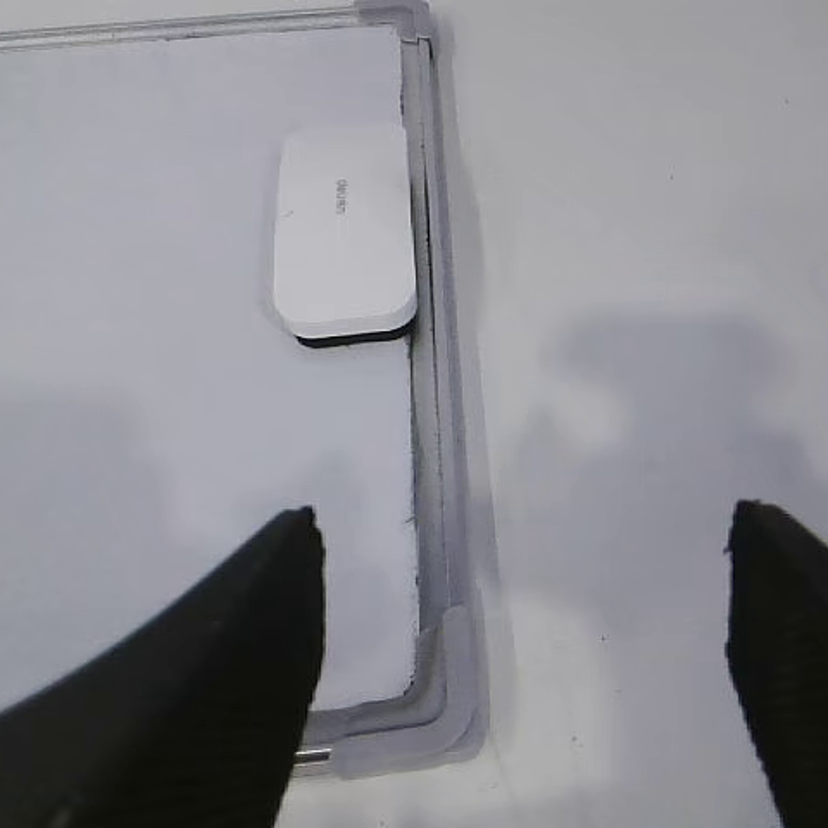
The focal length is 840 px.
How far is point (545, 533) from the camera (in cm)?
33.7
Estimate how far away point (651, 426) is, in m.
0.367
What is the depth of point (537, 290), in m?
0.415
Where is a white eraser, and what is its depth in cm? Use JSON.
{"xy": [345, 266], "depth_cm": 36.9}
